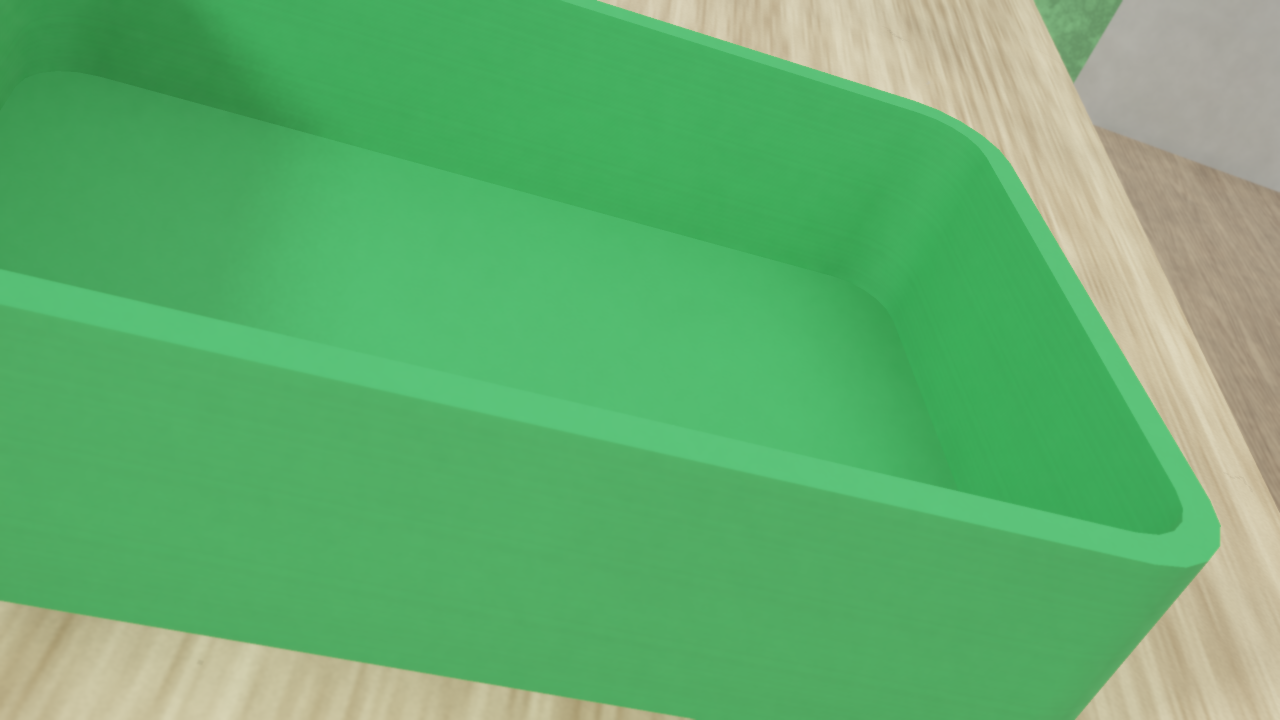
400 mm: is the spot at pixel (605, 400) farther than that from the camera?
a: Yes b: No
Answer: b
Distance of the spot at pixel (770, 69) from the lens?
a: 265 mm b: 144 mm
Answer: a
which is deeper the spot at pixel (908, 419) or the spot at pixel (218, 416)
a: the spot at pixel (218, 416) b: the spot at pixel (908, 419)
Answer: b
